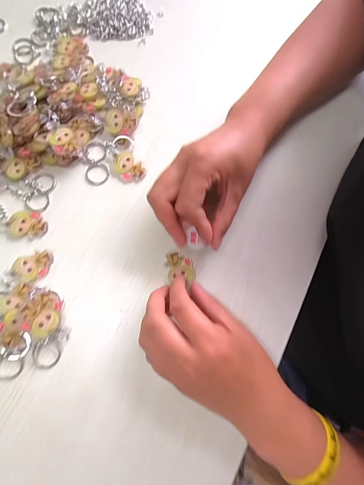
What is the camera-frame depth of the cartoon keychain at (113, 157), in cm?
28.4
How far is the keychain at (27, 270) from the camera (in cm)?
25.8
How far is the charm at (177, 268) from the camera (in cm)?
26.1
